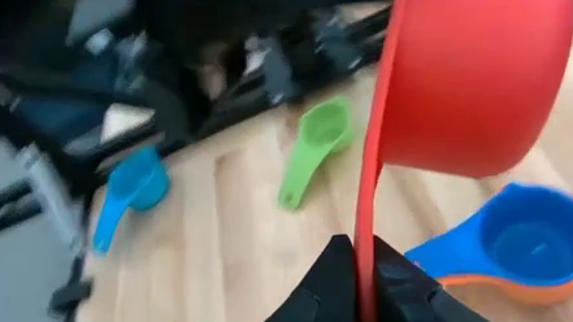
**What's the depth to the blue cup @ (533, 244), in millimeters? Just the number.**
317

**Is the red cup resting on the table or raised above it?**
The red cup is raised above the table, close to the camera.

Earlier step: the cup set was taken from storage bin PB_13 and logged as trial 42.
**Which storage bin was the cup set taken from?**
The cup set was taken from storage bin PB_13.

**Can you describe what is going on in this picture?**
A large red cup is held up close to the camera, above a pale tabletop with several colourful measuring cups on it. A green one lies near the middle, a light blue one is on the left, and a darker blue one sits with an orange one on the right. Dark, blurry equipment fills the upper left.

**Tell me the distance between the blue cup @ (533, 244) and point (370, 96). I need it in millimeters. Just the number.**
259

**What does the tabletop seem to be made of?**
Light-coloured wood

